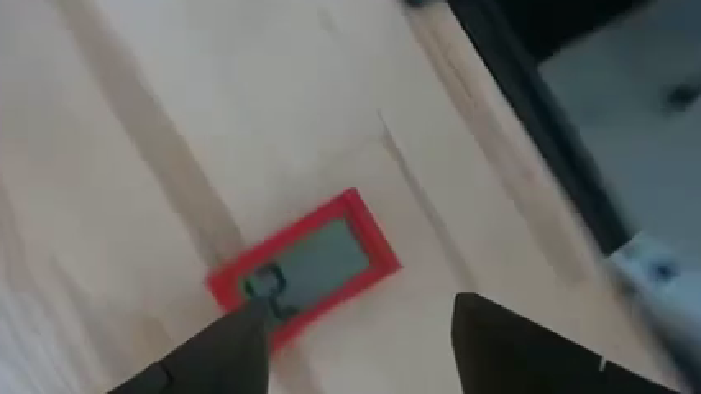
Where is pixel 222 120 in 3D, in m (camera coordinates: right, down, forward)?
(-0.050, -0.029, 0.205)

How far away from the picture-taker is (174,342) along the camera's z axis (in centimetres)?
18.7

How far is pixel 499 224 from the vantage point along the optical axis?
0.24 meters

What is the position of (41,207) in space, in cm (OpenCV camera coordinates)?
(-10.9, 0.4, 18.1)

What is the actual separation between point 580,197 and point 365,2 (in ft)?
0.43

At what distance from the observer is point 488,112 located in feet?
0.80

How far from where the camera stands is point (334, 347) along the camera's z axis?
0.673 feet

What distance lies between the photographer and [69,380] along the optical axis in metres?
0.17

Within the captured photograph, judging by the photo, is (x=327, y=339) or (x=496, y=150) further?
(x=496, y=150)

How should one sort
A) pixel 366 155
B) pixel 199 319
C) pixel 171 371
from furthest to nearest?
1. pixel 366 155
2. pixel 199 319
3. pixel 171 371

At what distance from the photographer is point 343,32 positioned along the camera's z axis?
22.7cm

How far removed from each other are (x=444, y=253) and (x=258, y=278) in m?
0.08

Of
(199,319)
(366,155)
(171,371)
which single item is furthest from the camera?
(366,155)

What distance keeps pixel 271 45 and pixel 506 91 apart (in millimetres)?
108

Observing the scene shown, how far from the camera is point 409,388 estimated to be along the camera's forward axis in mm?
212

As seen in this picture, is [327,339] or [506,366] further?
[327,339]

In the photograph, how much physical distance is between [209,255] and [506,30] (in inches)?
6.56

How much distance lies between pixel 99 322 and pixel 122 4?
11.9 cm

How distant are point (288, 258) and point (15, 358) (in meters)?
0.10

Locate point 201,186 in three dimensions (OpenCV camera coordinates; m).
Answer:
(-0.057, -0.004, 0.199)

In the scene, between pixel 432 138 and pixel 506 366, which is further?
pixel 432 138

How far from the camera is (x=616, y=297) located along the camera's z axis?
0.814 feet

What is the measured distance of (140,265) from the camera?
0.19 metres
